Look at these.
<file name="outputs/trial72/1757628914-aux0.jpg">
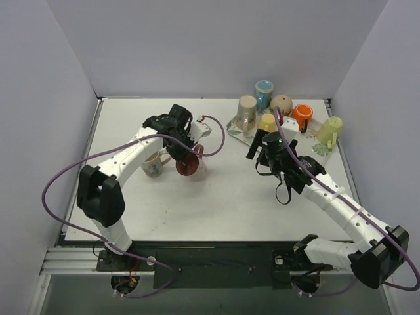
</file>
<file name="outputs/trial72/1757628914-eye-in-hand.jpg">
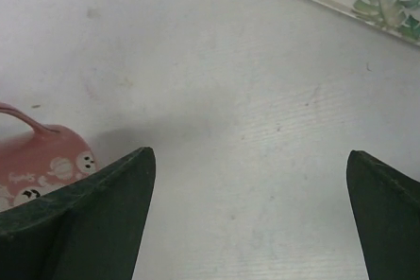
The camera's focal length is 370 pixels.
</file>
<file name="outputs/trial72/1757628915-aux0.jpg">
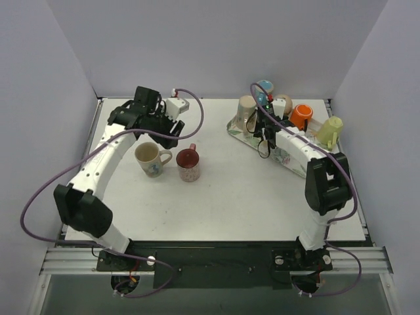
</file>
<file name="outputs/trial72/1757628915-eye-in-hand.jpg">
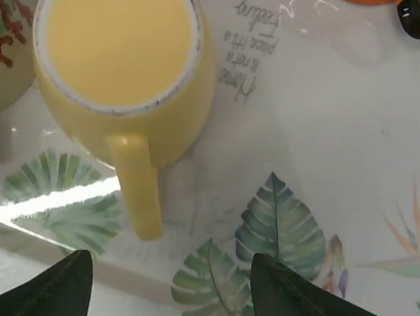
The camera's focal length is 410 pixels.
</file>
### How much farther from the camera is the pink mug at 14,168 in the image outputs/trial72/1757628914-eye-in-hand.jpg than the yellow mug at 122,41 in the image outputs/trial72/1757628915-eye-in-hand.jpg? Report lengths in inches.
6.4 inches.

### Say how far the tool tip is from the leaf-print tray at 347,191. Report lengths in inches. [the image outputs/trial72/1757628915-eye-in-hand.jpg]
5.8 inches.

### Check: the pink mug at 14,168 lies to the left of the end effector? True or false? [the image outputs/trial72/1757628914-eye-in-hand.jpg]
True.

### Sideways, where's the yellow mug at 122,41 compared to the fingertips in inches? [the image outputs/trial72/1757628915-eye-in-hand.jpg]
Left by 0.6 inches.

